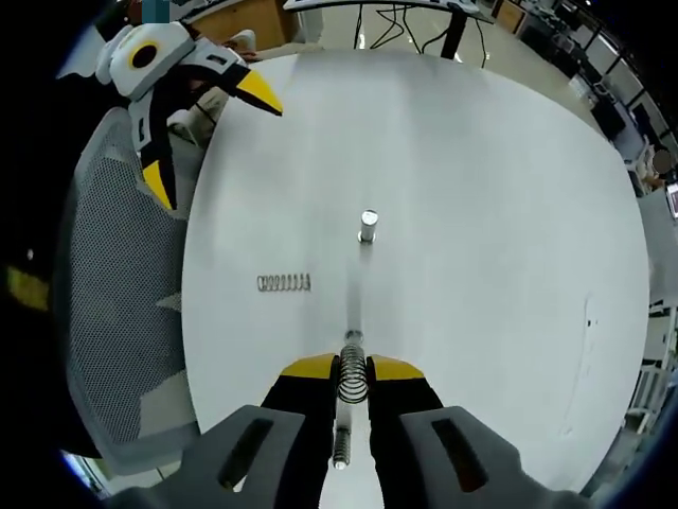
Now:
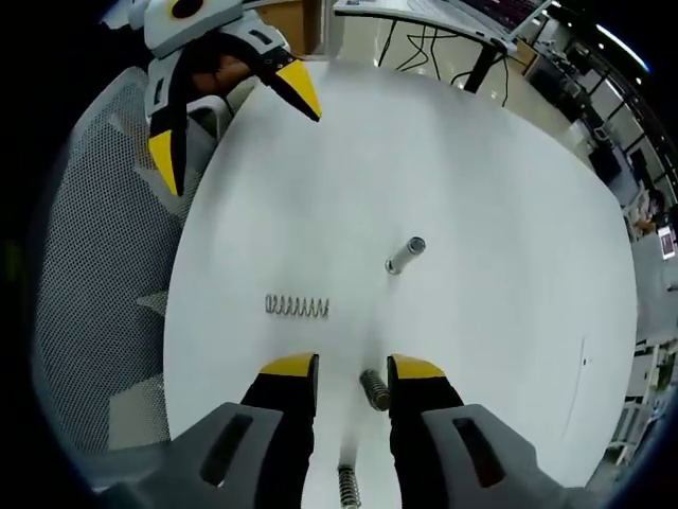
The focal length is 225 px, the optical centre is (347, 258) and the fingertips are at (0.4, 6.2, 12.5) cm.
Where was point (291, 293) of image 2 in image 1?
[278, 272]
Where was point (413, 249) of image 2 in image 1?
[367, 221]
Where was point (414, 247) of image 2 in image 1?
[367, 219]
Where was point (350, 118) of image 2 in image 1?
[318, 106]
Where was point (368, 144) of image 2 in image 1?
[336, 129]
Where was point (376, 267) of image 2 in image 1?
[350, 240]
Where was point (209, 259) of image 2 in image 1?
[210, 254]
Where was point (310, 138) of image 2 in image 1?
[285, 131]
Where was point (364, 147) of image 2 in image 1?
[333, 132]
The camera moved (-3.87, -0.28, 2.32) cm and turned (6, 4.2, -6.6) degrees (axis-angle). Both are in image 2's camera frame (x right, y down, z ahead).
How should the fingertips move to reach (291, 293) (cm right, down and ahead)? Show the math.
In image 1: (278, 272)
Lens distortion: small
Without the rotation = (278, 272) rotated by (-6, -4.2, 6.6) degrees = (256, 287)
Shift in x = 256 - 291 = -35 px
Pixels from centre = 256 - 347 = -91 px
Depth = (focal length · move right - pixels from centre · move ahead) / shift = (225 · (-3.87) - (-91) · 2.32) / (-35) = (-870.75 - (-211.12)) / (-35) = -659.63 / (-35) = 18.8 cm
Right of the camera = (x - centre x) · depth / focal length = (291 - 347) · 18.8 / 225 = -4.7 cm
Down from the camera = (y - centre y) · depth / focal length = (293 - 258) · 18.8 / 225 = 2.9 cm
Offset = (right, down, depth) - fingertips = (-4.7, 2.9, 18.8) - (0.4, 6.2, 12.5) = (-5.1, -3.3, 6.3) cm
Is that point where the fingertips would close? no
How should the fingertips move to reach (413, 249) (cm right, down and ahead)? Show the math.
In image 1: (367, 221)
Lens distortion: small
Without the rotation = (367, 221) rotated by (-6, -4.2, 6.6) degrees = (353, 246)
Shift in x = 353 - 413 = -60 px
Pixels from centre = 353 - 347 = 6 px
Depth = (focal length · move right - pixels from centre · move ahead) / shift = (225 · (-3.87) - 6 · 2.32) / (-60) = (-870.75 - 13.92) / (-60) = -884.67 / (-60) = 14.7 cm
Right of the camera ≈ 4.5 cm
Down from the camera ≈ -0.6 cm
Offset = (right, down, depth) - fingertips = (4.5, -0.6, 14.7) - (0.4, 6.2, 12.5) = (4.1, -6.8, 2.2) cm
Is that point where the fingertips would close? no
